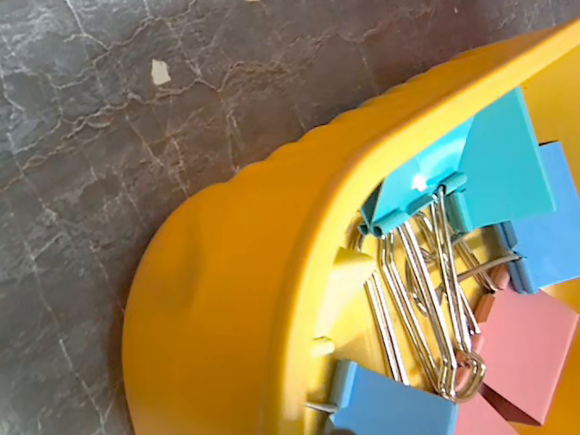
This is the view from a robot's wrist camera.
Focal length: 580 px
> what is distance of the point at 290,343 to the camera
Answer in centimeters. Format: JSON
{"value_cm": 10.5}
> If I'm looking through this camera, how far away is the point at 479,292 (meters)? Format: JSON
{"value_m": 0.288}
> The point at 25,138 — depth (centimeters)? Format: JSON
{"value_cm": 12.9}
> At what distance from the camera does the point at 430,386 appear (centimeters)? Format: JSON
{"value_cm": 25.9}
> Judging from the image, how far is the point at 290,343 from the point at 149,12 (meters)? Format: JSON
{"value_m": 0.098}
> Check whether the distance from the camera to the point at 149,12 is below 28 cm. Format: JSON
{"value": true}
